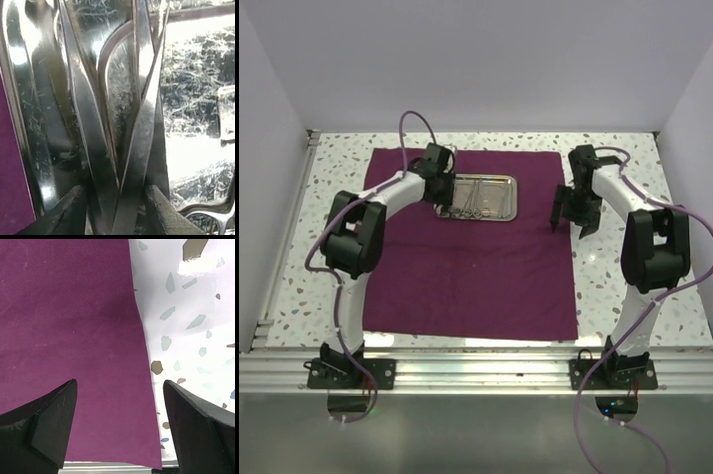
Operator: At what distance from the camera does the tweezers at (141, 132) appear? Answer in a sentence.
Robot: It's 13.9 centimeters away.
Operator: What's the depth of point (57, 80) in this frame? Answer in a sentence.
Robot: The camera is 13.9 centimeters from point (57, 80).
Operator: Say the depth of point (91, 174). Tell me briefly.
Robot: About 14.6 centimeters from the camera.
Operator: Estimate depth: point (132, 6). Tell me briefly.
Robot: 13.5 centimeters or so.
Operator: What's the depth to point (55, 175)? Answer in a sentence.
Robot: I'd estimate 14.6 centimeters.
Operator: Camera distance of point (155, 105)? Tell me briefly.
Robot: Looks like 13.8 centimeters.
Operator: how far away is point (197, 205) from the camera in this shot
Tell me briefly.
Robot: Estimated at 15.3 centimeters.
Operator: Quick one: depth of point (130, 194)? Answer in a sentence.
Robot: It's about 14.4 centimeters away.
